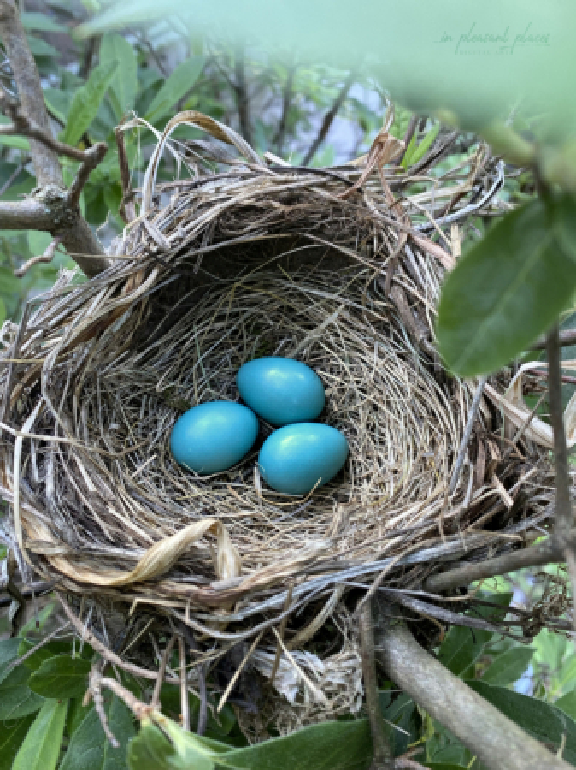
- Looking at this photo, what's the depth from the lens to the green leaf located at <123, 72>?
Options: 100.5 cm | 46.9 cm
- 46.9 cm
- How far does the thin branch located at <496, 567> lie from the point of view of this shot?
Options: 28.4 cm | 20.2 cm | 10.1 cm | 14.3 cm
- 28.4 cm
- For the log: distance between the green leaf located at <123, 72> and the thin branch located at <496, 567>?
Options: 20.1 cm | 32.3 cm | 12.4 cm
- 32.3 cm
